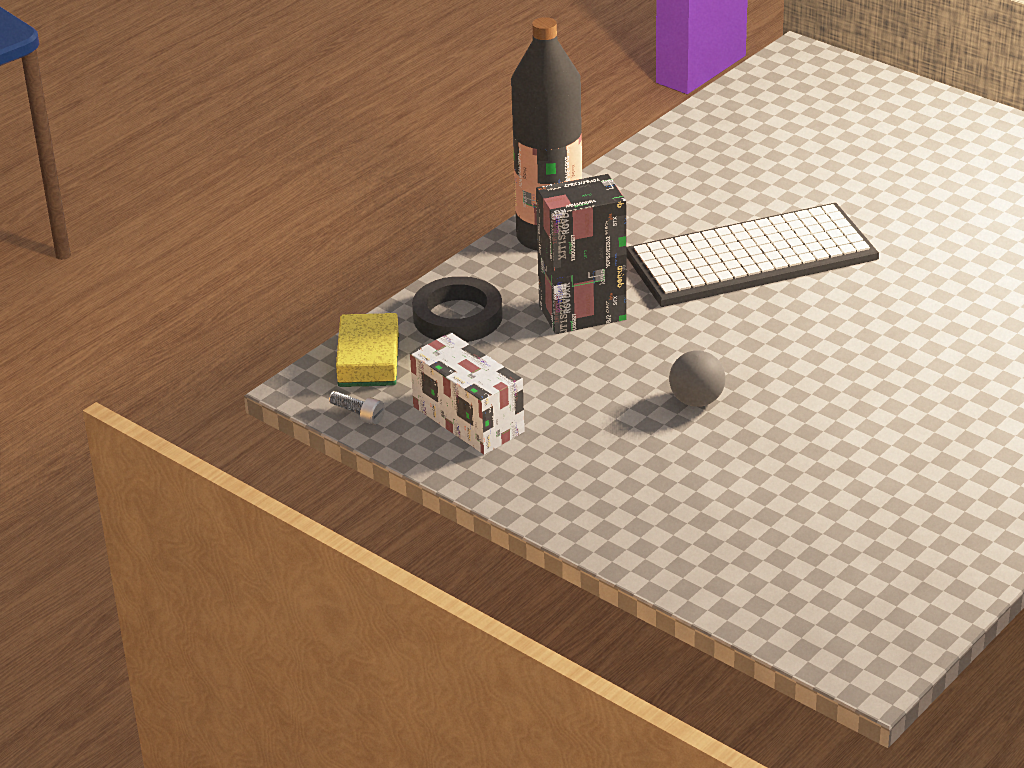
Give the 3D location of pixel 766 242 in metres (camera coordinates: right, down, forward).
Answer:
(0.329, -0.183, 3.069)

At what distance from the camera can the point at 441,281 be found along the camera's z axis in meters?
3.01

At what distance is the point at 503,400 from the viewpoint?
2735mm

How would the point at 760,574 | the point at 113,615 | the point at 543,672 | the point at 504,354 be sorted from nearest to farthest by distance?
the point at 543,672, the point at 760,574, the point at 504,354, the point at 113,615

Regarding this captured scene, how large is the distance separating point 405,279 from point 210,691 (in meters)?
1.63

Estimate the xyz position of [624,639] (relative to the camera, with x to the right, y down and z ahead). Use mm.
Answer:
(167, 380, 3526)

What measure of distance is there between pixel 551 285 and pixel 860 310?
39.2 centimetres

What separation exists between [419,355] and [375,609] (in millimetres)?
417

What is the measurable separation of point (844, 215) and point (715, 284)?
0.777 feet

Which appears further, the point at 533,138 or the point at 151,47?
the point at 151,47

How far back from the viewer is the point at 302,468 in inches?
152.70

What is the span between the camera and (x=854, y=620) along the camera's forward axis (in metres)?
2.51

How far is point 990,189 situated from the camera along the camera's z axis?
3.19 metres

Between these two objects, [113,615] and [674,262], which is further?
[113,615]

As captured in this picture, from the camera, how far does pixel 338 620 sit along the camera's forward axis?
8.280 feet

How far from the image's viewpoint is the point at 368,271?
4340 millimetres

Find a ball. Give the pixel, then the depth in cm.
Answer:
(697, 378), 277.5 cm

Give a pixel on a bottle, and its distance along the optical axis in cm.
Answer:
[544,124], 298.4 cm

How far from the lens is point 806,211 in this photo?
10.255 feet
